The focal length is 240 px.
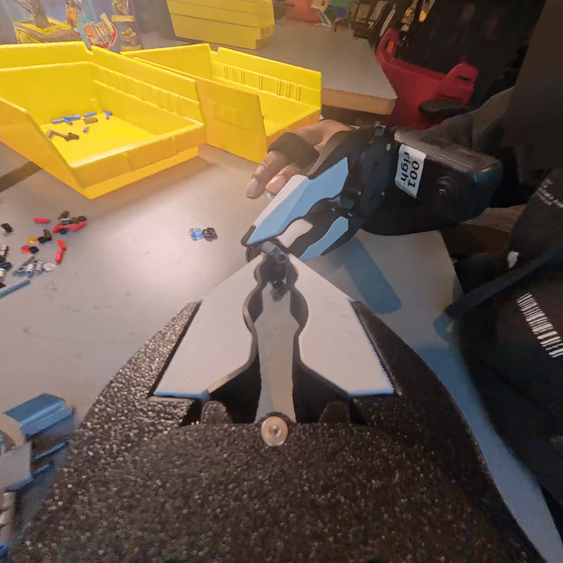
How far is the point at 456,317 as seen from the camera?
0.24 meters

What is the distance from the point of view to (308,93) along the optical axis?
1.531 ft

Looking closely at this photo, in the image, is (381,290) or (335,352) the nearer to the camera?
(335,352)

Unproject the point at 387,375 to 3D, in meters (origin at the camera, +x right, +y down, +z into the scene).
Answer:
(0.031, 0.027, 0.068)

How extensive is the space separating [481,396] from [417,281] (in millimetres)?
124

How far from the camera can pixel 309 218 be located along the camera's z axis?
22.9cm

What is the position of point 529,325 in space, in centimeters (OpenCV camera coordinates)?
(17.6, 3.1, 16.8)

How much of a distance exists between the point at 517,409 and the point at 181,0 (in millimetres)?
1148

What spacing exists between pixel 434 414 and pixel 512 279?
20.0 cm

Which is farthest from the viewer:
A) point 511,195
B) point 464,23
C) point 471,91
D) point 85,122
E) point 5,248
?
point 464,23

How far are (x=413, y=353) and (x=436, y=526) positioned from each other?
4.3 cm

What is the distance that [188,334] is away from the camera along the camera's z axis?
8.1 cm

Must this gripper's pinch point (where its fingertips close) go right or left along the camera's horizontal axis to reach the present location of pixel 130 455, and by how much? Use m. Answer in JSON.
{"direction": "left", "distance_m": 0.031}

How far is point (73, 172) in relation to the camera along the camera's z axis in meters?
0.26

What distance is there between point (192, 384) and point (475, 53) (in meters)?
1.39

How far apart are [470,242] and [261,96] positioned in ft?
1.64

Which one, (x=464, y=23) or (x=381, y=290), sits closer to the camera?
(x=381, y=290)

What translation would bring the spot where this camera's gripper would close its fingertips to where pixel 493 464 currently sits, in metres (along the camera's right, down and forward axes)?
(0.152, 0.145, 0.016)

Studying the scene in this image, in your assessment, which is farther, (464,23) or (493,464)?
(464,23)

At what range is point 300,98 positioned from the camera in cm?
48.0

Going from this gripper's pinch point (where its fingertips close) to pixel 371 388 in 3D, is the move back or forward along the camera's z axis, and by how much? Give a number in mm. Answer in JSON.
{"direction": "back", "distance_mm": 88}

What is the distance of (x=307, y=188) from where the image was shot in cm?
16.8

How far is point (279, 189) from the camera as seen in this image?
0.598ft

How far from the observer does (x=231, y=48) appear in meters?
0.74

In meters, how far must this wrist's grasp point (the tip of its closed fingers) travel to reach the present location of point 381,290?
0.16

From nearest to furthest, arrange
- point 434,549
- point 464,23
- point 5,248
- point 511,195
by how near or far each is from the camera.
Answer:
point 434,549, point 5,248, point 511,195, point 464,23

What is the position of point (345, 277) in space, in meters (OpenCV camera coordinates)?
(0.072, -0.005, 0.267)
